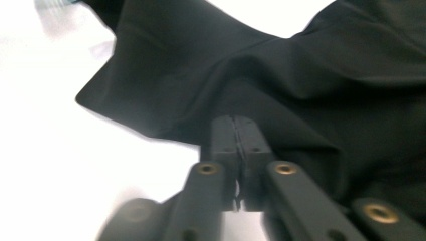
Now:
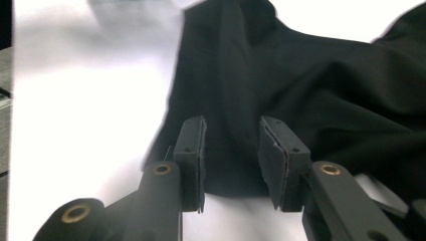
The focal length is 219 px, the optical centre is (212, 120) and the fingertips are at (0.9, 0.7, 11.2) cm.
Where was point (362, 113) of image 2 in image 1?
[267, 100]
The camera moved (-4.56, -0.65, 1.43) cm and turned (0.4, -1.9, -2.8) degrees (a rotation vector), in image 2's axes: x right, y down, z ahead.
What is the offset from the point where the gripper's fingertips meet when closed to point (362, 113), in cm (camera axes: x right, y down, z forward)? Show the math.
Same point in image 1: (267, 100)
Lens distortion: small
With the camera's turn undone = (267, 100) rotated by (-0.4, 1.9, 2.8) degrees = (276, 104)
Disparity in x = 276 - 362 = -86 px
Pixels from centre = 276 - 212 = 64 px
Depth = (focal length * move right - pixels from centre * move ahead) / disparity = (219 * (-4.56) - 64 * 1.43) / (-86) = (-998.64 - 91.52) / (-86) = -1090.16 / (-86) = 12.7 cm
Right of the camera = (x - centre x) * depth / focal length = (362 - 212) * 12.7 / 219 = 8.7 cm
Down from the camera = (y - centre y) * depth / focal length = (113 - 120) * 12.7 / 219 = -0.4 cm
From the fingertips = (right, down, depth) - fingertips = (8.7, -0.4, 12.7) - (0.9, 0.7, 11.2) = (7.8, -1.1, 1.5) cm
Would the fingertips close on that exact spot? no
